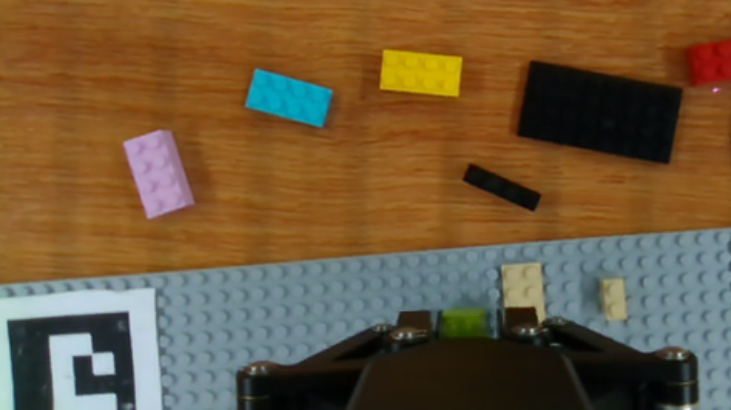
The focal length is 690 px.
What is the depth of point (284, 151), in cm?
29.1
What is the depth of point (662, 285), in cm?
28.7
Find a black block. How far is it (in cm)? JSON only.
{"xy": [608, 114], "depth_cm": 28.5}
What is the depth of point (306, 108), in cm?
28.5
